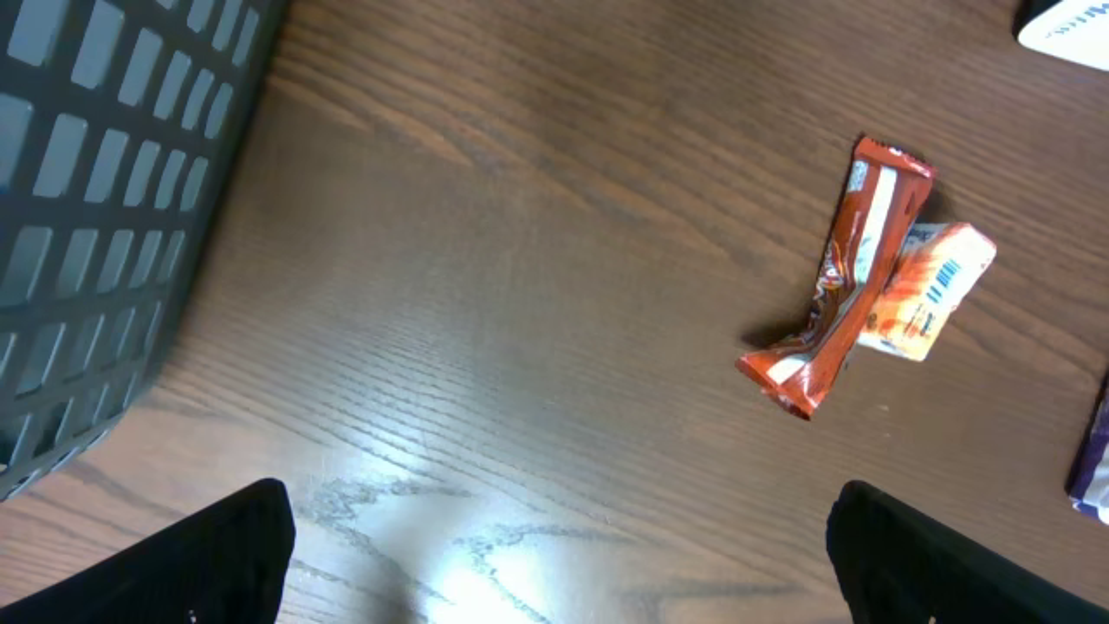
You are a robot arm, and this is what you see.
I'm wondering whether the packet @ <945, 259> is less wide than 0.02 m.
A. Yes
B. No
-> B
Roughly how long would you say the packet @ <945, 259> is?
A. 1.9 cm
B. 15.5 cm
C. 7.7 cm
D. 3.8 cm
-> C
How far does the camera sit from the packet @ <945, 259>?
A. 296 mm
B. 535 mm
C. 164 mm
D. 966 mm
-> A
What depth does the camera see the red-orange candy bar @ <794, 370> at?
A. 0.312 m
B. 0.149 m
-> A
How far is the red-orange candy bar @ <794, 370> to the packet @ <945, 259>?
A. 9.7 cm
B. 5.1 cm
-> A
